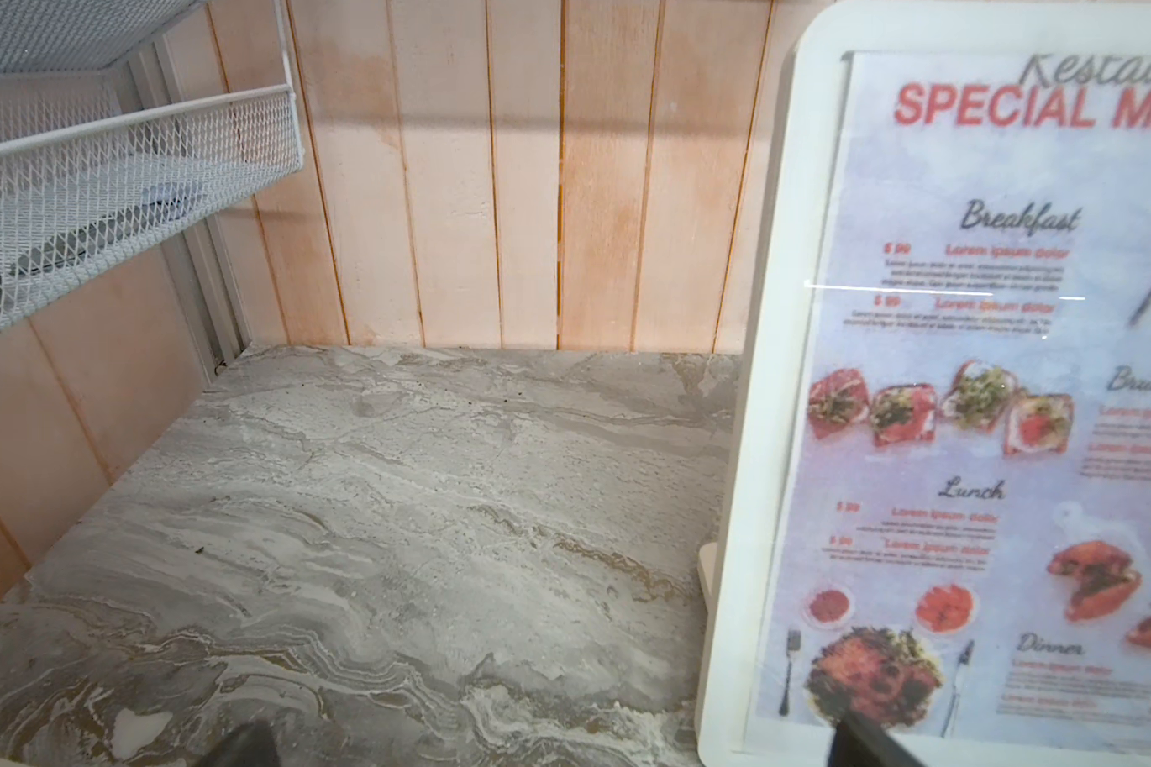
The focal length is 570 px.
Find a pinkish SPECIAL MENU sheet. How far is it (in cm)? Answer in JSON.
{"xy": [1022, 427], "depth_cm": 15.2}
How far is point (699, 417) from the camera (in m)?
0.372
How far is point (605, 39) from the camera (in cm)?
37.1
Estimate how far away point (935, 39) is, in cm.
13.0
